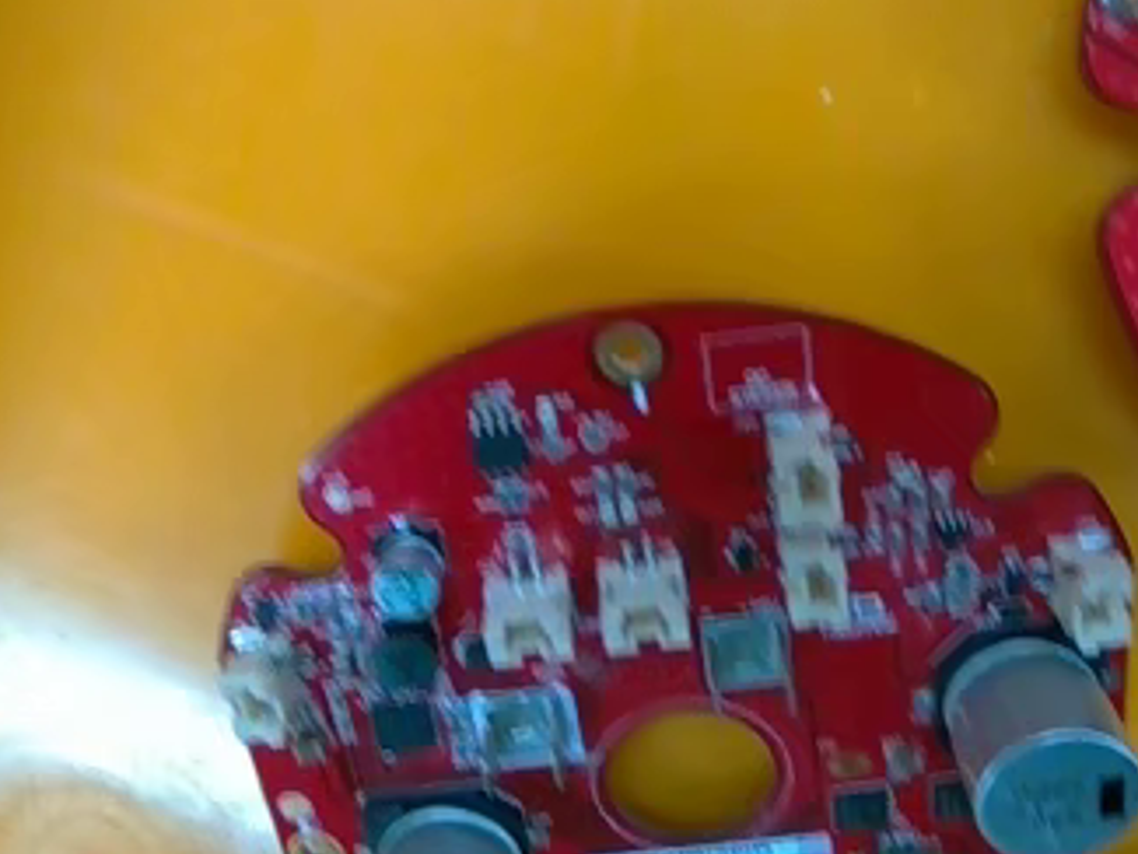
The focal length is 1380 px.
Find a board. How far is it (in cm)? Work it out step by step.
Position in the image: (684, 656)
Opposite edges: (222, 685), (1127, 635)
Span in the image = √((1127 − 222)² + (685 − 635)²) = 906 px
True span ≈ 8.6 cm
Depth = focal length × true span / span in the image = 1380 × 8.6 / 906 = 13.1 cm
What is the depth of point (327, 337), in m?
0.140
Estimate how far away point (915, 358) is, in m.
0.124
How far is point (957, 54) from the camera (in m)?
0.129
